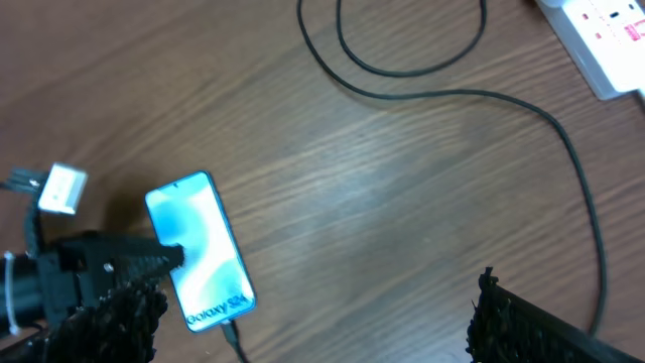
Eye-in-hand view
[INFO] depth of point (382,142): 0.347 m.
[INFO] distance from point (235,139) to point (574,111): 0.356 m.
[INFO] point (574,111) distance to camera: 0.328 m.
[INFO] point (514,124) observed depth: 0.334 m.
